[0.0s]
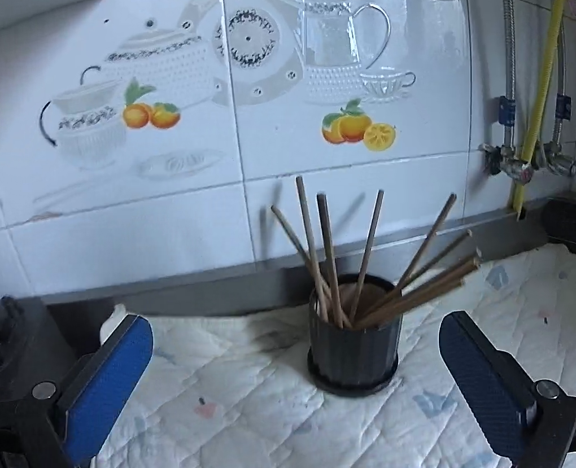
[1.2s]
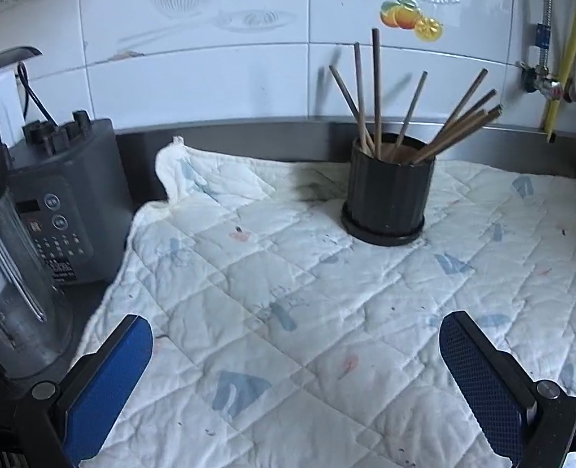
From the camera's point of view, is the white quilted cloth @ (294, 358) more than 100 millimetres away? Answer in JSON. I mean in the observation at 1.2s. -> {"result": true}
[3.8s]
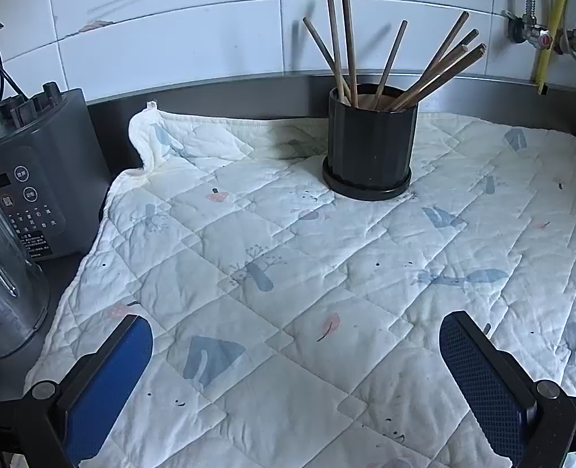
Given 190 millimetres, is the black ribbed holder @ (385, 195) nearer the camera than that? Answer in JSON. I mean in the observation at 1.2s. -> {"result": false}
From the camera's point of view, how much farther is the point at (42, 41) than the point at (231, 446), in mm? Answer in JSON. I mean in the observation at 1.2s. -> {"result_mm": 148}
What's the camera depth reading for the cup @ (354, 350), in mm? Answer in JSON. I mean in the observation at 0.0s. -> {"result_mm": 345}
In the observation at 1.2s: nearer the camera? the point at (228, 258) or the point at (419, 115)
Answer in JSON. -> {"result": "point at (228, 258)"}
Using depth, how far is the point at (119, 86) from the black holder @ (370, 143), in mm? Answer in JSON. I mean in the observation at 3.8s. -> {"result_mm": 364}
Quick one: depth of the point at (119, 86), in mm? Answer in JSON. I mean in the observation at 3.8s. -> {"result_mm": 433}
